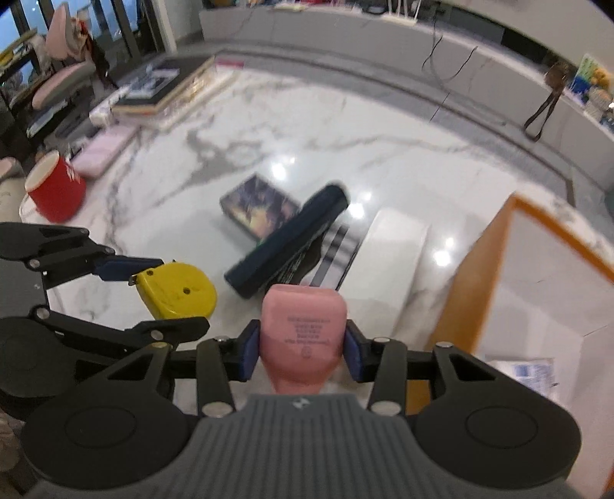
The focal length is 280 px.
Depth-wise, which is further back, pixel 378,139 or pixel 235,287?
Pixel 378,139.
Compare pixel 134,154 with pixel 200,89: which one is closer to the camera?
Pixel 134,154.
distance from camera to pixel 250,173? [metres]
Approx. 0.355 m.
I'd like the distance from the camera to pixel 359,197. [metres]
Approx. 0.326 m.
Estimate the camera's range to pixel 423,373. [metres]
Approx. 0.088 m.
